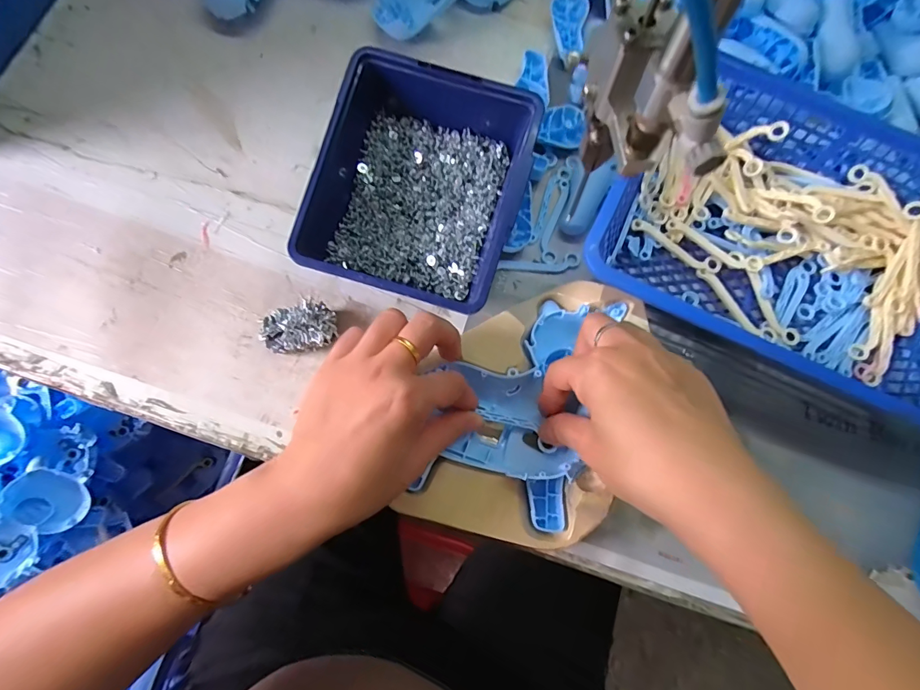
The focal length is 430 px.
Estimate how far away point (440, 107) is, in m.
0.291
